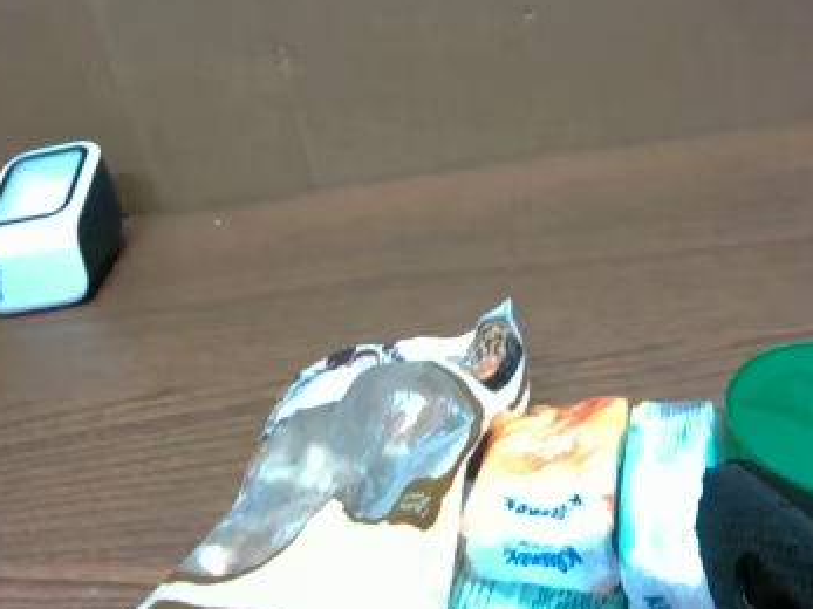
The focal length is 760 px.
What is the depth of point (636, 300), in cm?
41.8
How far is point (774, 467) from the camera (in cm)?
20.3
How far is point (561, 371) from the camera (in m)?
0.382
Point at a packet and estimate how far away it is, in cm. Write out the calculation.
Pixel: (540, 511)
Opposite edges: (474, 488), (614, 496)
Span in the image = √((614 - 474)² + (496 - 488)²) = 140 px
Actual span ≈ 4.7 cm
Distance from the camera = focal length × actual span / span in the image = 760 × 4.7 / 140 = 25.5 cm
